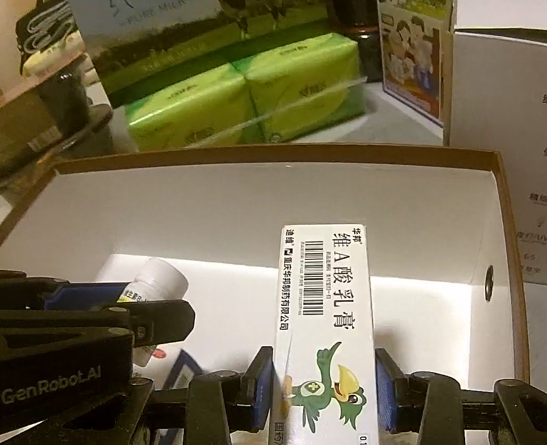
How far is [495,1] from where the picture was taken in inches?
7.27

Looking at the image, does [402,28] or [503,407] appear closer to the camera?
[503,407]

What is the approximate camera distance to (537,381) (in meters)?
0.196

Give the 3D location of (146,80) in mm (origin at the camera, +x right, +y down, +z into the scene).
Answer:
(-147, -163, 415)

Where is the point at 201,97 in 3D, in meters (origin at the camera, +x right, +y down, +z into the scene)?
(-0.075, -0.129, 0.390)

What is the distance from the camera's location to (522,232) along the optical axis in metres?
0.222

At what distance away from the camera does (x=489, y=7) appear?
0.584 ft

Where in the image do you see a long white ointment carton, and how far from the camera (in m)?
(324,320), 0.135 m

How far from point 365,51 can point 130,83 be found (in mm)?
289

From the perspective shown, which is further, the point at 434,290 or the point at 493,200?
the point at 434,290

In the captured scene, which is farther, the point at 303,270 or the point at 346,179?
the point at 346,179

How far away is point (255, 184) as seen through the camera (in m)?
0.254

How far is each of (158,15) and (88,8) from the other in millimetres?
78

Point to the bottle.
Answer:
(158, 279)

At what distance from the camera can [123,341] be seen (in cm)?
9.8

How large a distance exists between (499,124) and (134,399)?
0.205 metres

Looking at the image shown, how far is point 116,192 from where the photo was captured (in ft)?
1.001

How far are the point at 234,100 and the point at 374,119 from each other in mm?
168

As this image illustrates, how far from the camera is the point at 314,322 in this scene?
0.442ft
